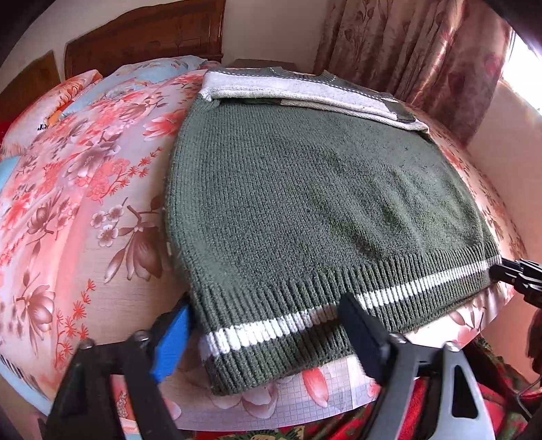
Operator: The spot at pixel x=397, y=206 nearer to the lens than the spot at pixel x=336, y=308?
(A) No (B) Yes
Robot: (A)
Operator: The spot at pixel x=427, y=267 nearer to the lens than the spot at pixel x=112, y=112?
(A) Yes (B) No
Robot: (A)
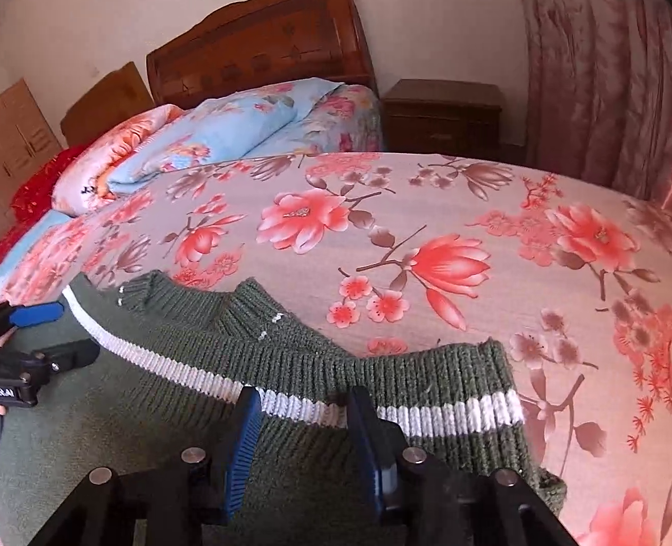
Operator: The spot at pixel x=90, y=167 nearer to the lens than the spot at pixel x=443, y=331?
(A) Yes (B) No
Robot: (B)
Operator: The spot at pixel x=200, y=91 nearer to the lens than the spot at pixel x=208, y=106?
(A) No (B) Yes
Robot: (A)
